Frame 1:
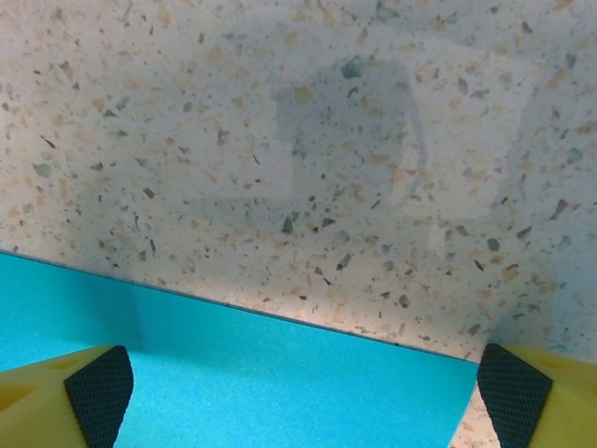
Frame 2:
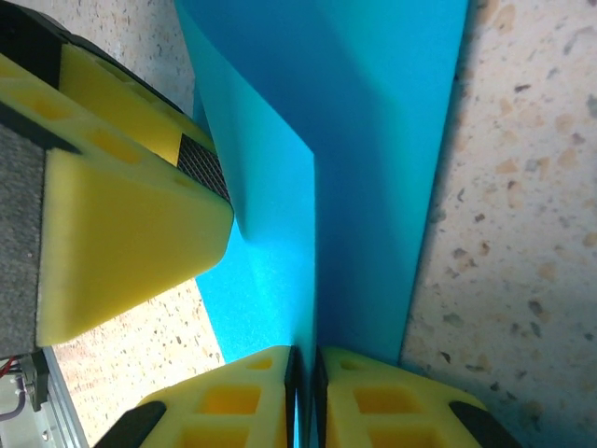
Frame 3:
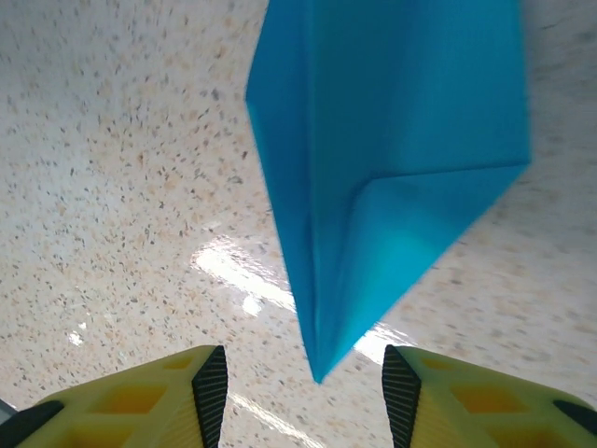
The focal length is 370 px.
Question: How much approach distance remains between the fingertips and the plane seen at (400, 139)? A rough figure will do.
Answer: About 3 inches.

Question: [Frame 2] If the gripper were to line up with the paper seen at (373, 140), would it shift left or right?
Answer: Right.

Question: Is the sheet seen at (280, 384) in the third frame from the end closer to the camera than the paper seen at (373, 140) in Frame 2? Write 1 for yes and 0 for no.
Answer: 0

